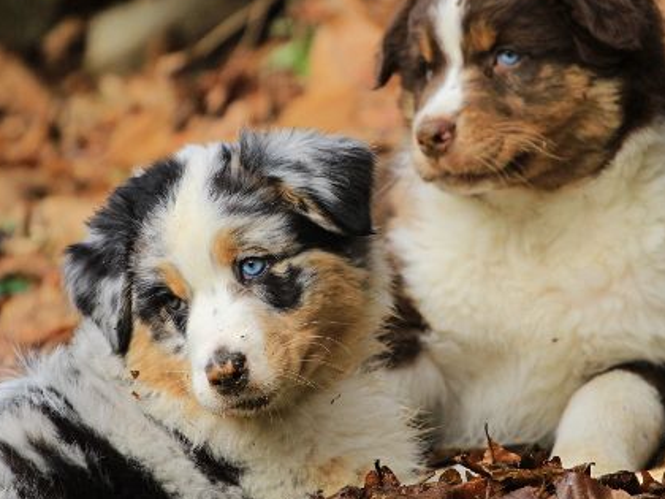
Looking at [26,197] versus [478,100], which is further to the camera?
[26,197]

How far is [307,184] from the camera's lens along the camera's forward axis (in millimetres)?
4207

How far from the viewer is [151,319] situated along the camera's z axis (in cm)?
419

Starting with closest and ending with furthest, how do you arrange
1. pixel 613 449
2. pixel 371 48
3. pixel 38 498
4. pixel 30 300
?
pixel 38 498 < pixel 613 449 < pixel 30 300 < pixel 371 48

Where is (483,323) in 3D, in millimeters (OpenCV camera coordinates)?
(650, 320, 5244)

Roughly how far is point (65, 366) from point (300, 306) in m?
0.94

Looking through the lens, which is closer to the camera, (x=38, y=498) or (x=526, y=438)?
(x=38, y=498)

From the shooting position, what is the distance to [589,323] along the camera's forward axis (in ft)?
16.7

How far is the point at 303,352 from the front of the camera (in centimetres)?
404

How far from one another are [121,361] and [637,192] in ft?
7.50

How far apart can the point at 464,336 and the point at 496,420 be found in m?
0.40

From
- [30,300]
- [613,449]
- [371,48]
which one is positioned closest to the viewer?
[613,449]

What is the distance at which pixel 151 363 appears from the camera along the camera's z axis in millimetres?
4200

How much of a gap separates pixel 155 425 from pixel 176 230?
2.20 feet

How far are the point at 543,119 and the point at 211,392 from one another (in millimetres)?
1932

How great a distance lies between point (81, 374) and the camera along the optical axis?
14.2ft

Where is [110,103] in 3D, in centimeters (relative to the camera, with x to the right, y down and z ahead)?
(-201, -132, 1088)

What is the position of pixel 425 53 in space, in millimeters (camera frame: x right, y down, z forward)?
(400, -848, 5236)

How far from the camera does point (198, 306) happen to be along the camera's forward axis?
157 inches

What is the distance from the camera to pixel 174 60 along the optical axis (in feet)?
34.5

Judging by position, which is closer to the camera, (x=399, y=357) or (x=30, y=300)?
(x=399, y=357)

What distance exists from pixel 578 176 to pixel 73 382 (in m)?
2.24

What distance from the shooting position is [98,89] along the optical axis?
36.1 ft
